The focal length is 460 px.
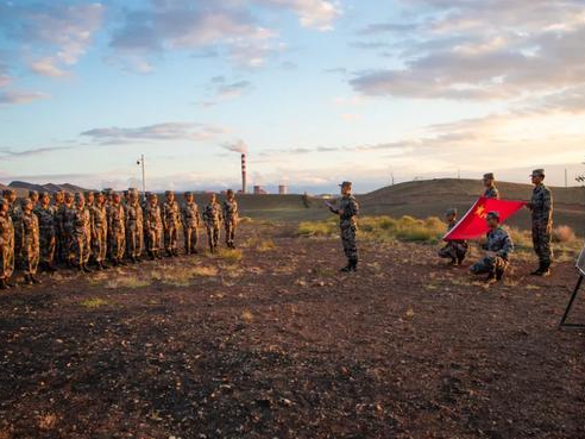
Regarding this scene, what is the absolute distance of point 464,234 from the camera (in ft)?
40.8

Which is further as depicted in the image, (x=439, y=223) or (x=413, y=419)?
(x=439, y=223)

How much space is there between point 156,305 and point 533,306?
23.3 ft

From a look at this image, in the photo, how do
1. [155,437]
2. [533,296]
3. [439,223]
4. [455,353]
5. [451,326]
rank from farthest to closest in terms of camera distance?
[439,223]
[533,296]
[451,326]
[455,353]
[155,437]

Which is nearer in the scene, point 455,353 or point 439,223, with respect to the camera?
point 455,353

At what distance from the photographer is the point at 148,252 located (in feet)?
52.6

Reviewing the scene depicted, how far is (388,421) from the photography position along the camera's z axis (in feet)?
14.0

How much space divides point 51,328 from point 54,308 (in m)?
1.54

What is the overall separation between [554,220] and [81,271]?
34.4m

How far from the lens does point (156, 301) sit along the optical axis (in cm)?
936

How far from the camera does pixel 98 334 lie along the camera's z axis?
23.2 ft

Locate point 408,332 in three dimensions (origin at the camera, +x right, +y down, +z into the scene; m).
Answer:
(1.77, 1.73, 6.99)

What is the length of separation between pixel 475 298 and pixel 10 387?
309 inches

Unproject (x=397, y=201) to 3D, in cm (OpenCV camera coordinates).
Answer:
(1375, -232, 5981)

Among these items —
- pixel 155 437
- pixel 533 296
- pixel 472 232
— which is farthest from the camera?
pixel 472 232

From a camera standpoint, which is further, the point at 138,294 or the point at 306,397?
the point at 138,294

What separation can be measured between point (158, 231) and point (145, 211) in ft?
2.87

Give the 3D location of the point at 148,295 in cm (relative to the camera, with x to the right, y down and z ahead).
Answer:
(-305, 161, 1000)

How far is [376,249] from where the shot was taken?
56.6 ft

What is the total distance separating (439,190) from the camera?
237 feet

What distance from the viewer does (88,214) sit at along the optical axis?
13708 mm

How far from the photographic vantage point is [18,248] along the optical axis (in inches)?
484

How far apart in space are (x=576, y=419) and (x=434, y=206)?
43.6 metres
